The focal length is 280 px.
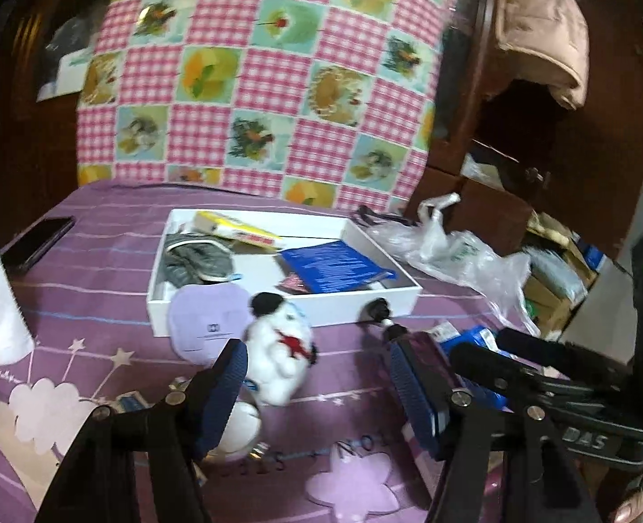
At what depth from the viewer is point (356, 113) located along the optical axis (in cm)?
47.9

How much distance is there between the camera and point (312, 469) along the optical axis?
0.134 metres

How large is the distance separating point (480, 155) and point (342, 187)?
1.582 ft

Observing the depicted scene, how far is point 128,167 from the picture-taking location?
0.440 meters

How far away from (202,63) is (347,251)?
431 millimetres

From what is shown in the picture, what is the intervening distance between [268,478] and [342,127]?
54.3cm

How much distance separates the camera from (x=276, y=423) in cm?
15.9

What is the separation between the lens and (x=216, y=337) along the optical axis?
18.2 cm

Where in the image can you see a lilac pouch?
(204, 325)

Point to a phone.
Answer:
(38, 241)

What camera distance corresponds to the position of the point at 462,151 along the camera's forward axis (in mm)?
584

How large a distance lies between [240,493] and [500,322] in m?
0.348

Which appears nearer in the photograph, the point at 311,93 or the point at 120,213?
the point at 120,213

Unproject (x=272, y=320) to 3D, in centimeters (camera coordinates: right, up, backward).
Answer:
(-3.4, -4.0, -18.5)

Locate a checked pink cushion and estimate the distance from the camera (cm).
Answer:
(266,82), 41.8 cm

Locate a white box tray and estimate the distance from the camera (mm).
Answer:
[341, 306], 249 mm

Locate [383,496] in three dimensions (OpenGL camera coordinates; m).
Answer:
(0.040, -0.146, -0.122)

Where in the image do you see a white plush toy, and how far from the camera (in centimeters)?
(282, 352), 15.7 centimeters

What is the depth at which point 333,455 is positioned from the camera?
14.6 cm

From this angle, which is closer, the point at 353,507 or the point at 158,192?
the point at 353,507

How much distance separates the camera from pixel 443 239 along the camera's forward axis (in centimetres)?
38.3

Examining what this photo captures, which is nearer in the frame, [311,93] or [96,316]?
[96,316]
